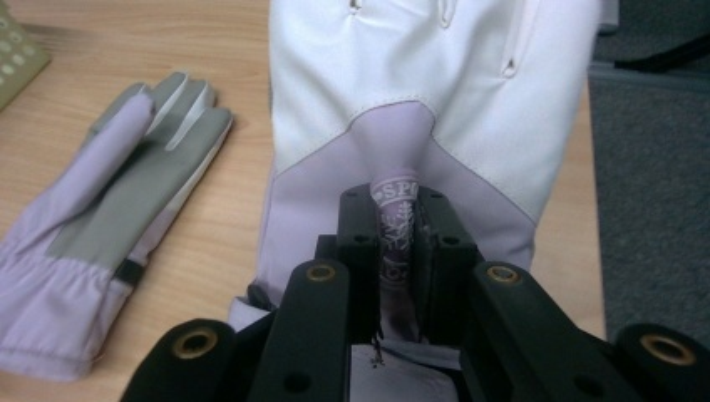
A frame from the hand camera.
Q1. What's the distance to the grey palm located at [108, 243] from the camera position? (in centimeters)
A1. It's about 23.4 centimeters away.

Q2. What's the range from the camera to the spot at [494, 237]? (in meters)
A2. It's 0.126 meters away.

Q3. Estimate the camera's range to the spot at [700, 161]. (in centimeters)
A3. 93.6 centimeters.

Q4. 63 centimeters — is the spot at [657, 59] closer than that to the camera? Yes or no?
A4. no

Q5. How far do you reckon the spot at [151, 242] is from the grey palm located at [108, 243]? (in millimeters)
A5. 26 millimeters

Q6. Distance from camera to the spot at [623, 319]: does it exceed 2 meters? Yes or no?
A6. no

